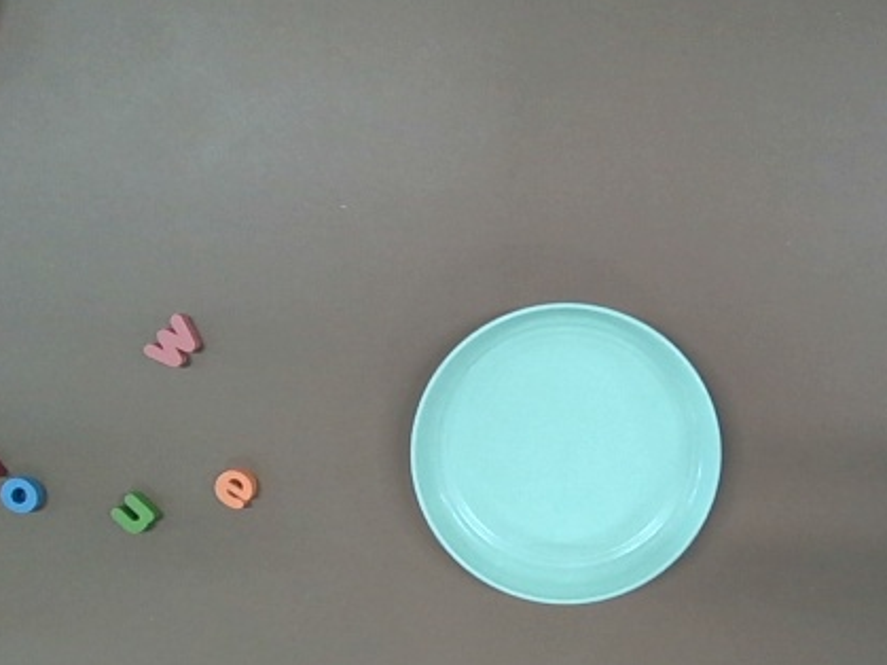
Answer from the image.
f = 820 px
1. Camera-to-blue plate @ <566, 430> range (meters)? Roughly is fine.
0.54 m
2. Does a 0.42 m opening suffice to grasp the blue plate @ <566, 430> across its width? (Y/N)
Y
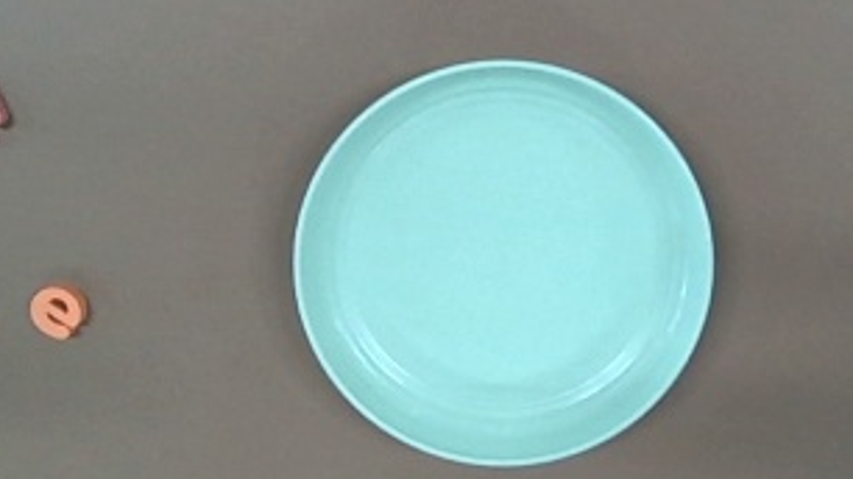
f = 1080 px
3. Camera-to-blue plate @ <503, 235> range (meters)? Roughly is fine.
0.53 m
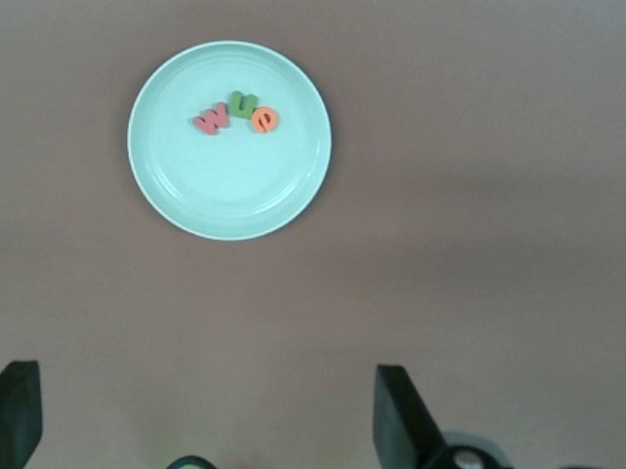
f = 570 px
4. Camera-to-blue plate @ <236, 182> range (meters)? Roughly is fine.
0.59 m
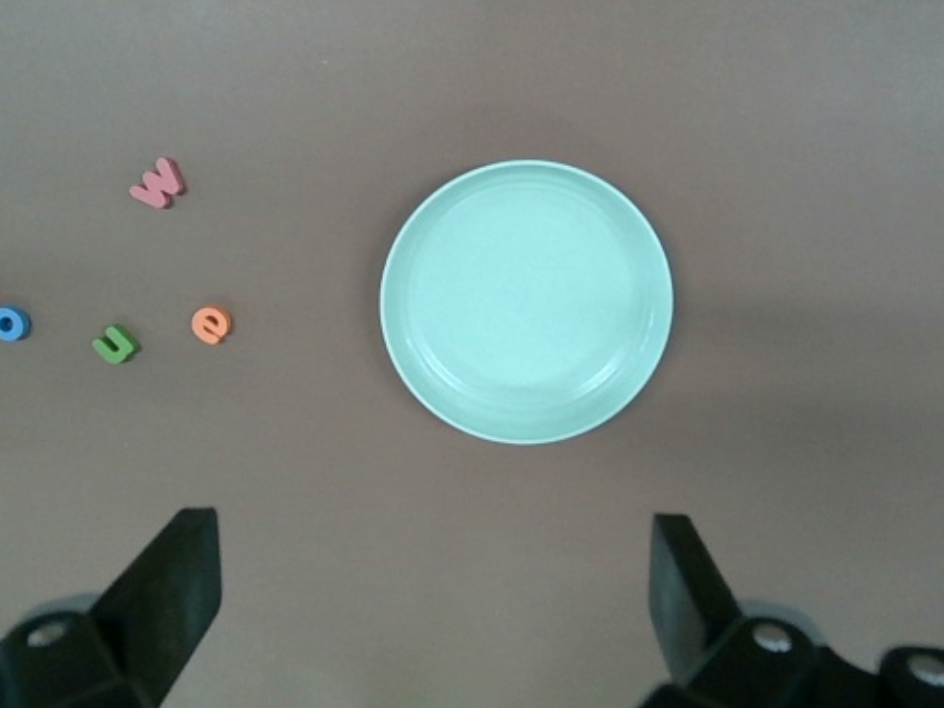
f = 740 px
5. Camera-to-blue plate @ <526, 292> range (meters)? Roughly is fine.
0.52 m
